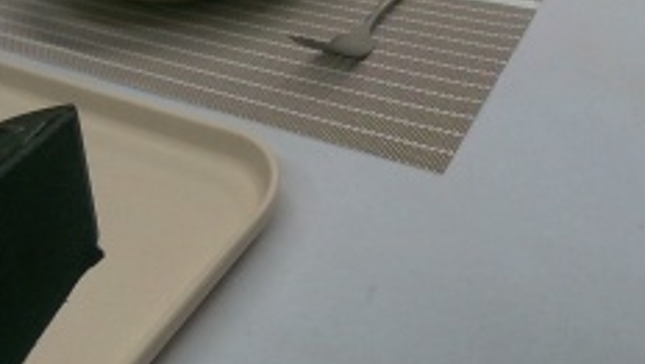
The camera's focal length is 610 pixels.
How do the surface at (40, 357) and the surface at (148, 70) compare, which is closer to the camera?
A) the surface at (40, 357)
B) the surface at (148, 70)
A
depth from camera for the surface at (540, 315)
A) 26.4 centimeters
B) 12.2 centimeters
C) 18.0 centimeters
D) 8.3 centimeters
C
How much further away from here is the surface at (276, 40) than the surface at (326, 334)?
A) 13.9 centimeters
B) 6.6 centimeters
A
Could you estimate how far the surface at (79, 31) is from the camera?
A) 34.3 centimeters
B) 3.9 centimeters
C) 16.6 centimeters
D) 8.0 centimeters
A
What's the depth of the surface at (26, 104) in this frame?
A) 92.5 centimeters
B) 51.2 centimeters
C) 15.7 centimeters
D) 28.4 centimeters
D
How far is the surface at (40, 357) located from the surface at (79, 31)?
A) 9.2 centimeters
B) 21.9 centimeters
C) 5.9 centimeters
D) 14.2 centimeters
B
